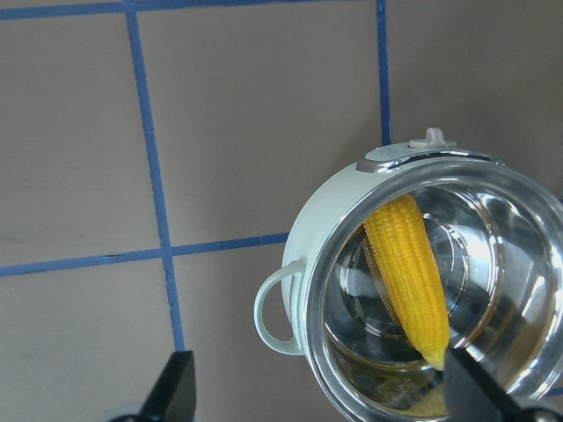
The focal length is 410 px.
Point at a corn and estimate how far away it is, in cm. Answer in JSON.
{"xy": [396, 232], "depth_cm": 34.6}
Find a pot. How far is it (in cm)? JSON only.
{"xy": [493, 224], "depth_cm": 38.7}
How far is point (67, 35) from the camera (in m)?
0.378
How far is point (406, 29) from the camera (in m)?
0.414
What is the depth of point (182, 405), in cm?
12.9
